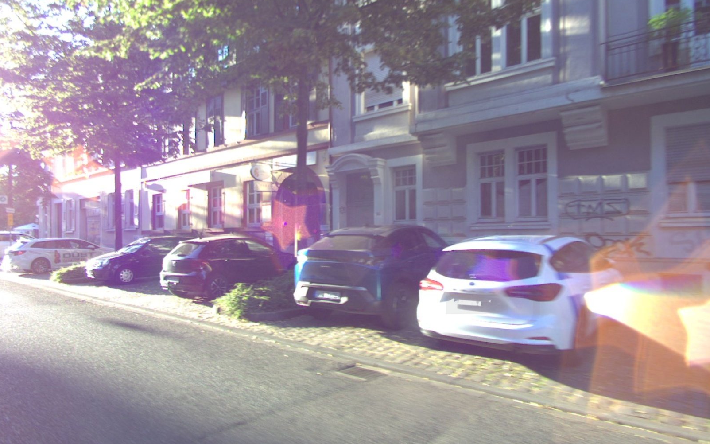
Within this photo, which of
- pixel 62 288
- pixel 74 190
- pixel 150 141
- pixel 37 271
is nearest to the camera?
pixel 62 288

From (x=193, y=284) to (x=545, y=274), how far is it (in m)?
7.51

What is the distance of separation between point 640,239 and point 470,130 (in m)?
4.64

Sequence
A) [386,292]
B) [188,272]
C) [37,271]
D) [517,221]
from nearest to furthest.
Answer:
[386,292]
[188,272]
[517,221]
[37,271]

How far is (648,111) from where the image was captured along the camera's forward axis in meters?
9.95

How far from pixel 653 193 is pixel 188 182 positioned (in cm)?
1854

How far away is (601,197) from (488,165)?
2.96 meters

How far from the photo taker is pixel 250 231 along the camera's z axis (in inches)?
721

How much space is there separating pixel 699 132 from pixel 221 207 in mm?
17832

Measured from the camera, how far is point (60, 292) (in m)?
12.6

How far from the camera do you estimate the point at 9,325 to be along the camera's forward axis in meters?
7.43

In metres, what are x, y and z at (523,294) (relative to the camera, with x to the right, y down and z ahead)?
(1.75, 0.74, 4.69)

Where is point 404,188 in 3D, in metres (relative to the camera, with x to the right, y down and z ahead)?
(1.52, -1.01, 14.00)

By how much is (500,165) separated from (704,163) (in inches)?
231

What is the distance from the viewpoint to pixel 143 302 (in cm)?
1034

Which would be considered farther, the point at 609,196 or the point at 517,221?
the point at 517,221

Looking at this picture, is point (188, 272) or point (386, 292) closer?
point (386, 292)

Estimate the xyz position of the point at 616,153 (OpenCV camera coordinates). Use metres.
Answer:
(5.87, -1.49, 10.33)

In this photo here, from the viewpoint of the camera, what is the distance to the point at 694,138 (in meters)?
9.62

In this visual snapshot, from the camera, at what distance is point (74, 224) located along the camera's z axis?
102 feet

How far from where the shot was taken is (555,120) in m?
11.2

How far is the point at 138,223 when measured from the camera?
2473 centimetres

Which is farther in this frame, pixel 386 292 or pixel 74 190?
pixel 74 190
